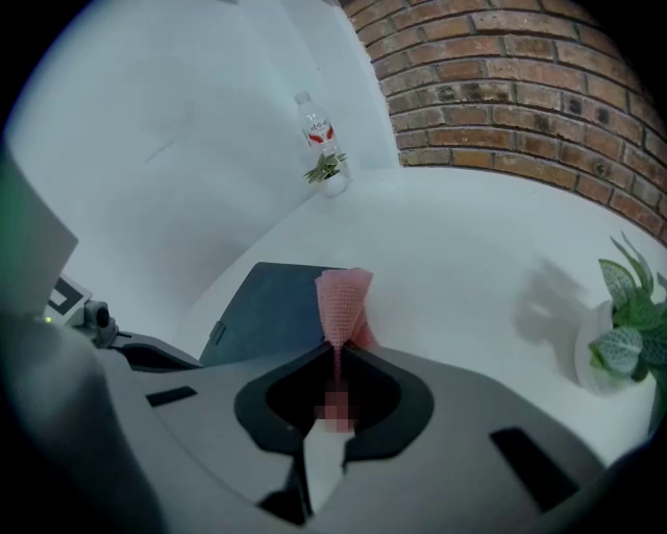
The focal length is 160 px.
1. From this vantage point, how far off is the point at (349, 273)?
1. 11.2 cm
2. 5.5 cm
1
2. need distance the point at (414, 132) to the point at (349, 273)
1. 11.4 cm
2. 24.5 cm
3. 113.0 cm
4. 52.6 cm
4
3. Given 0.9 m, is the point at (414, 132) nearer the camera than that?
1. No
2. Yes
2
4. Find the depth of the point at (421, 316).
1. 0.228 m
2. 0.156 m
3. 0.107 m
3
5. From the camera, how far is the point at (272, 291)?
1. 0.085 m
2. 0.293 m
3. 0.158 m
3
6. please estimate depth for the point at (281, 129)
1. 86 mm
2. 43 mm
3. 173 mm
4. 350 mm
4
